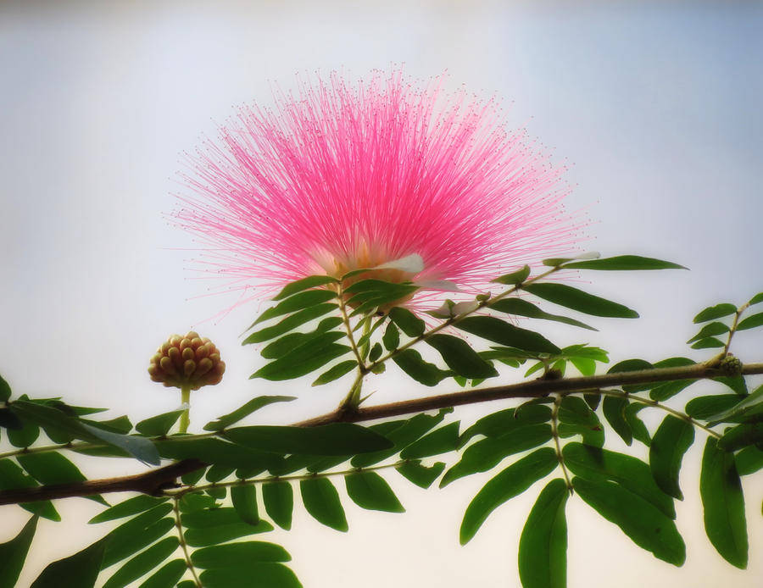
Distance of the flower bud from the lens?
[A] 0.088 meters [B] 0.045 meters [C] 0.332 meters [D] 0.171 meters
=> [D]
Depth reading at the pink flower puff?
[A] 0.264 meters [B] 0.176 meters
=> [B]
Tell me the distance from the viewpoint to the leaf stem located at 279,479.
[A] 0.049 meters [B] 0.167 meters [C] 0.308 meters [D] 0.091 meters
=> [B]
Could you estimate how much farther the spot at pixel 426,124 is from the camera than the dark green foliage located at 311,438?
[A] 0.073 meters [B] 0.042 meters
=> [B]
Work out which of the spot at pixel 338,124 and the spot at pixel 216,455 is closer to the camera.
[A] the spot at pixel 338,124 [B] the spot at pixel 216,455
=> [B]
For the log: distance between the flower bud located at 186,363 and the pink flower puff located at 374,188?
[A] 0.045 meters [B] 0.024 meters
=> [A]
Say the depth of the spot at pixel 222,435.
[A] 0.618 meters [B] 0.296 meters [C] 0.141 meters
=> [C]
